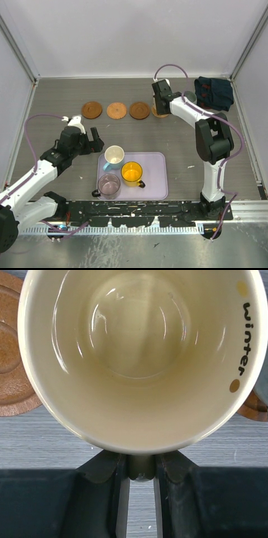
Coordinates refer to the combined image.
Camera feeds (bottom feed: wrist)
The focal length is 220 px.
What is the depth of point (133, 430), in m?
0.097
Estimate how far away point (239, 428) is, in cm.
21.9
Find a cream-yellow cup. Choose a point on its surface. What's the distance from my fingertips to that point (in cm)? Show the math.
Where the fingertips would meet: pixel (141, 433), depth ≈ 14.9 cm
Cream-yellow cup: pixel (142, 353), depth ≈ 14.5 cm
Ahead = object depth − fingertip depth = 14.5 − 14.9 = -0.4 cm
Right of the fingertips ≈ 0.1 cm
Down from the fingertips ≈ -5.3 cm
Straight-line distance = √(ahead² + right² + down²) = √((-0.4)² + 0.1² + (-5.3)²) = 5.3 cm
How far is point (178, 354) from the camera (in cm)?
14.4
